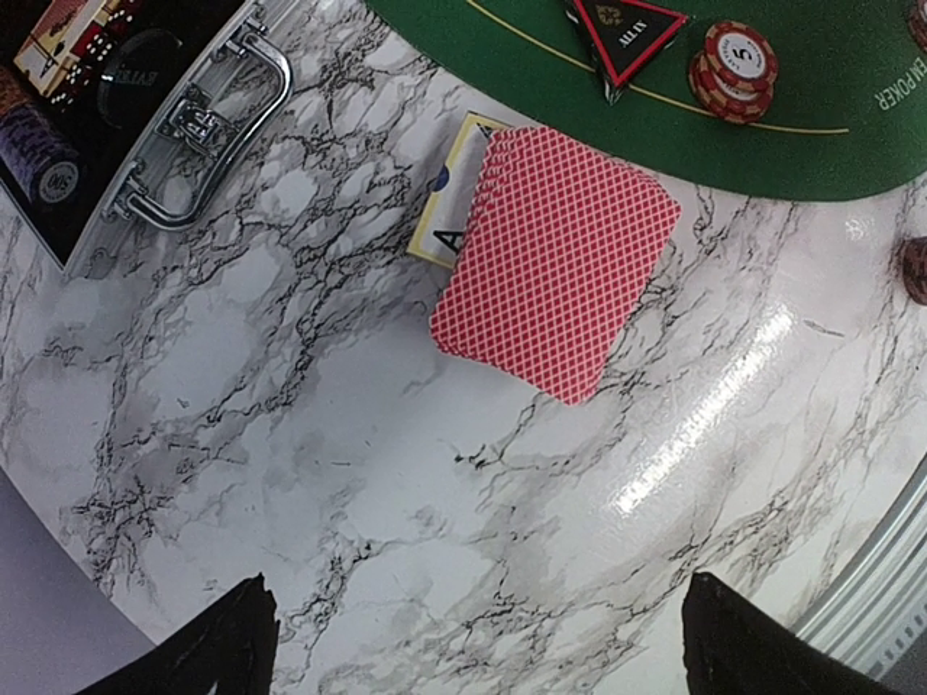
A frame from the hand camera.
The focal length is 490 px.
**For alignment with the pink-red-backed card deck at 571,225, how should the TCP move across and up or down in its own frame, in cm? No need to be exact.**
right 3 cm and up 6 cm

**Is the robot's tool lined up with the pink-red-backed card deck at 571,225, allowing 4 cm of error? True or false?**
false

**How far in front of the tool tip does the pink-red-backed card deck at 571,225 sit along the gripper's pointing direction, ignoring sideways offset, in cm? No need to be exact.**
11 cm

